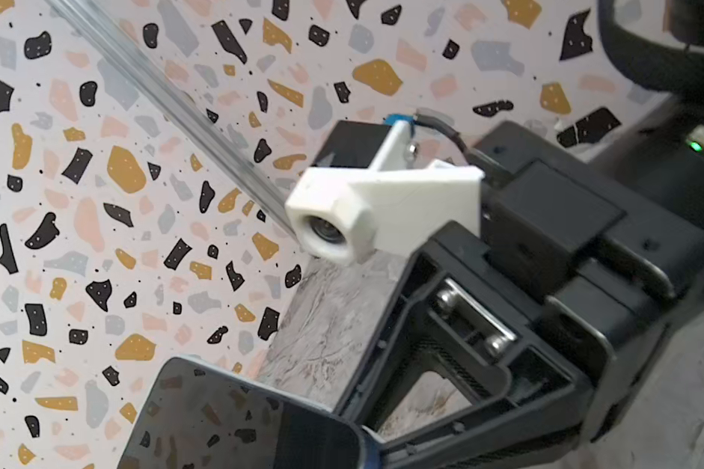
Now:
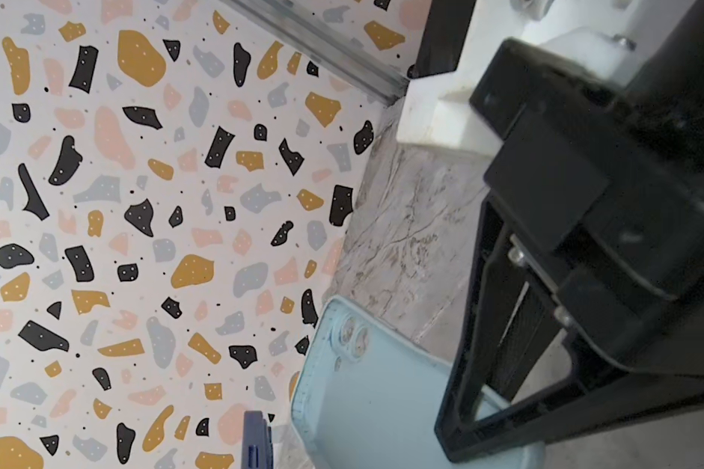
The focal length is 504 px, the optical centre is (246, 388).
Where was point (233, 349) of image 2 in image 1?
hidden
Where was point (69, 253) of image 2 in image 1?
[28, 307]
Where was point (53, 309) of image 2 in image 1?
[1, 353]
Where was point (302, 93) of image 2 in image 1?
[251, 231]
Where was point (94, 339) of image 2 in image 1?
[34, 388]
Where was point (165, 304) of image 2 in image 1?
[106, 372]
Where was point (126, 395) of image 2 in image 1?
[51, 446]
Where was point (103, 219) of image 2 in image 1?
[66, 286]
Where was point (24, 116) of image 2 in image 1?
[16, 186]
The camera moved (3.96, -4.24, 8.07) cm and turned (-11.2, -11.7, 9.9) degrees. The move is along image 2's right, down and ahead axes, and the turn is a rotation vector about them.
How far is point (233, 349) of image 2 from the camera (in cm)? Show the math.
In image 1: hidden, so can't triangulate
Depth by eye: about 70.6 cm
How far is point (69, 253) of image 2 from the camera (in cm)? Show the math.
In image 1: (28, 307)
Lens distortion: small, but non-square pixels can throw off triangulation
Depth by eye: about 62.8 cm
